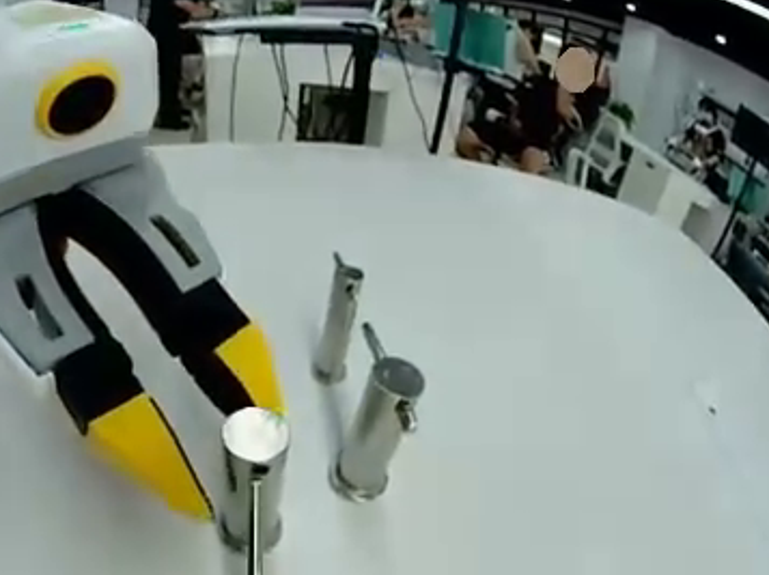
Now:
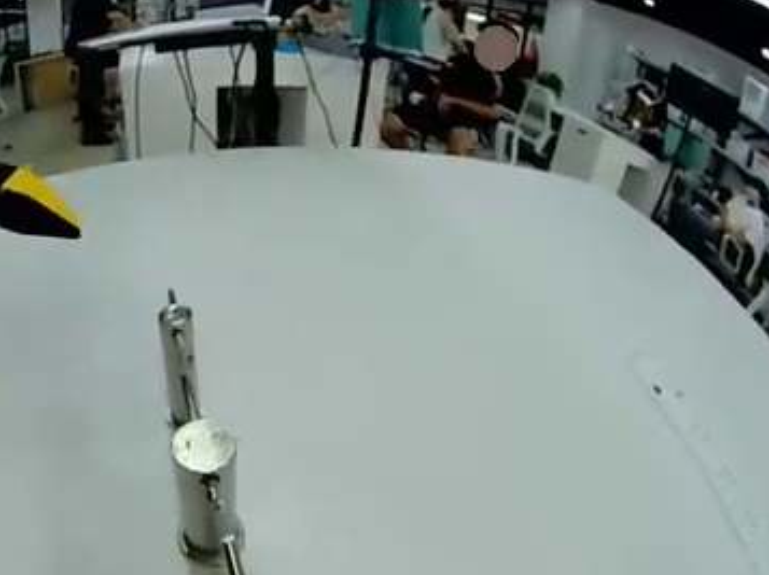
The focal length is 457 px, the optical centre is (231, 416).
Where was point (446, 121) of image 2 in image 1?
[520, 140]
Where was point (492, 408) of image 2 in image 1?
[576, 401]
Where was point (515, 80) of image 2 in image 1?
[589, 106]
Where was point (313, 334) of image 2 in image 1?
[429, 317]
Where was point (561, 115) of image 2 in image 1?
[630, 146]
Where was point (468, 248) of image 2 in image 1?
[553, 262]
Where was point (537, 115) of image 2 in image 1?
[607, 143]
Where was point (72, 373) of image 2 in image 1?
hidden
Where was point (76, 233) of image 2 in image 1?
moved
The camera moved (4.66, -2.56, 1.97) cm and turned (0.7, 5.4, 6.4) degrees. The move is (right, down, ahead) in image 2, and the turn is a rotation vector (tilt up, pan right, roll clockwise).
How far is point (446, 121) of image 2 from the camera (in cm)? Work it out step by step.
Same point in image 1: (520, 140)
Lens distortion: too large to triangulate
Depth by eye ≈ 176.3 cm
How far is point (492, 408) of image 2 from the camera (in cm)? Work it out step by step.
Same point in image 1: (576, 401)
Lens distortion: too large to triangulate
Depth by eye ≈ 23.1 cm
